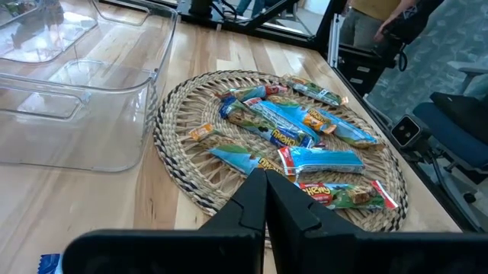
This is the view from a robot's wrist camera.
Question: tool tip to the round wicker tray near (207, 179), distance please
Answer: Around 15.3 centimetres

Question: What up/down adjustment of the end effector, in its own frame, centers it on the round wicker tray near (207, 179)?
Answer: 6.9 centimetres down

